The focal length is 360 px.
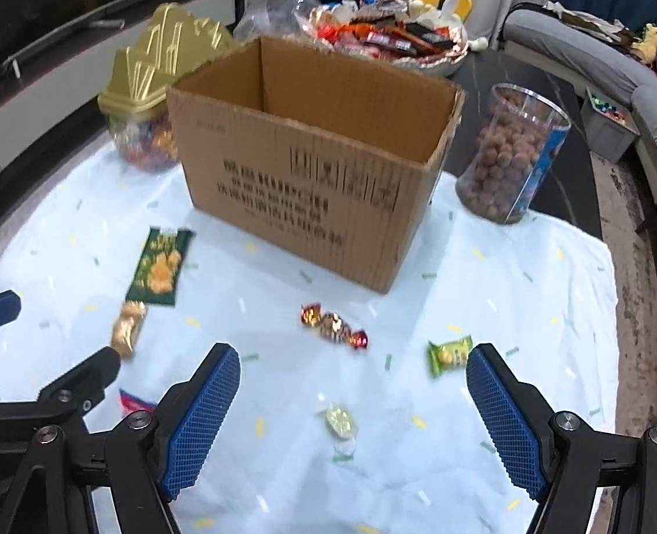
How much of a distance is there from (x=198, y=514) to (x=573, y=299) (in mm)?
407

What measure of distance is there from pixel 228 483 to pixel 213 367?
178mm

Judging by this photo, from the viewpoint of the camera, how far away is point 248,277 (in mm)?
330

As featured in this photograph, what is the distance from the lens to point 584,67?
118.5 centimetres

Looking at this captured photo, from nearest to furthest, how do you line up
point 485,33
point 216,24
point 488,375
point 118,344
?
point 488,375 < point 118,344 < point 216,24 < point 485,33

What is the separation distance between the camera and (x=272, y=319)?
0.306m

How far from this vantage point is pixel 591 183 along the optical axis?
46.5cm

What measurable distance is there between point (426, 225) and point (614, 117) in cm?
158.3

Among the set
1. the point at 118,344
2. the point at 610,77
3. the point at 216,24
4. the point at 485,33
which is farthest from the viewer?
the point at 485,33

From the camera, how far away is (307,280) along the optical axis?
1.086 ft

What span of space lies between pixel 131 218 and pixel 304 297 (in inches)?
8.90

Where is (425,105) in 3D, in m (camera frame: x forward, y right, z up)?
(0.307, 0.091, 0.154)

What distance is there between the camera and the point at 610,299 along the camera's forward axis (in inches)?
12.80

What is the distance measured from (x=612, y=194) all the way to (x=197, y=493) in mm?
1574

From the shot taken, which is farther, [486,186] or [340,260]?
[486,186]

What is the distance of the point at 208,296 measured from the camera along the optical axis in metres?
0.315

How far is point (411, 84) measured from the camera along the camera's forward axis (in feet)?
0.978

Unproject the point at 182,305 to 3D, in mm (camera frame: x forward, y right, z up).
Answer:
(308, -134, -36)

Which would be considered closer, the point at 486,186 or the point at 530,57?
the point at 486,186

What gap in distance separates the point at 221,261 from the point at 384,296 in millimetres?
160

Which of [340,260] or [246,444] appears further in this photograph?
[340,260]

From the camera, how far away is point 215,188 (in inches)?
12.80

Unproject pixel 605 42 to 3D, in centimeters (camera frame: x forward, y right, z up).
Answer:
(119.8, 148.6, 120.5)
